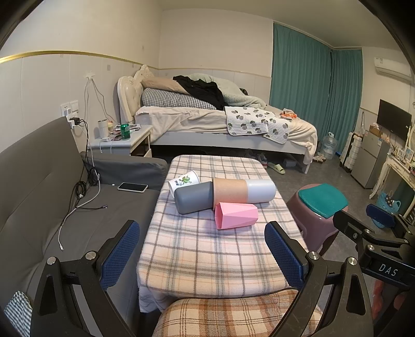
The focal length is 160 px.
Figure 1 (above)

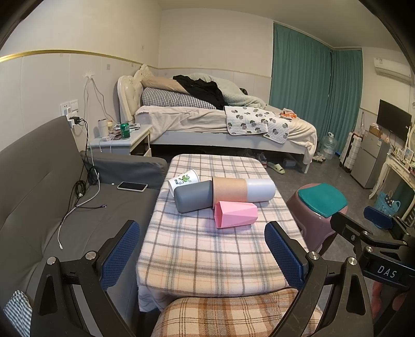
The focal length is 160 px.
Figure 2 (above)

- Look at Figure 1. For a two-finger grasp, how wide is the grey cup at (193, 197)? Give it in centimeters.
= 10
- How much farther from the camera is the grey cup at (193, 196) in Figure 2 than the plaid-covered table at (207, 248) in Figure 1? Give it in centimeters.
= 7
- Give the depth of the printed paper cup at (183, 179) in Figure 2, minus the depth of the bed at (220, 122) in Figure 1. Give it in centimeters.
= -99
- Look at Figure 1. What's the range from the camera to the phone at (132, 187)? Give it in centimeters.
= 81
